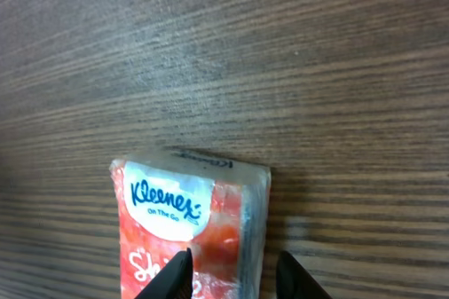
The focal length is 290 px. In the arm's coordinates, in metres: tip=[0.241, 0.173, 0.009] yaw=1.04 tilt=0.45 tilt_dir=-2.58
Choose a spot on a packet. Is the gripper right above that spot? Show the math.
Packet: pixel (192, 195)
Where the gripper would land: (233, 264)
Offset right in the picture ≈ -0.012 m
Offset up in the picture ≈ 0.024 m
Picture right, in the arm's axes = (cos(yaw), sin(yaw)) = (cos(1.04), sin(1.04)) = (0.506, 0.862)
Picture up, in the arm's axes = (-sin(yaw), cos(yaw)) = (-0.862, 0.506)
Move = offset right * picture right + offset up * picture up = -0.012 * (0.506, 0.862) + 0.024 * (-0.862, 0.506) = (-0.027, 0.002) m
Goal = tip + move = (0.241, 0.173) + (-0.027, 0.002) = (0.214, 0.175) m
Length of the move = sqrt((-0.027)^2 + 0.002^2) = 0.027 m
Lined up (within 0.02 m)? 0.027 >= 0.02, so no
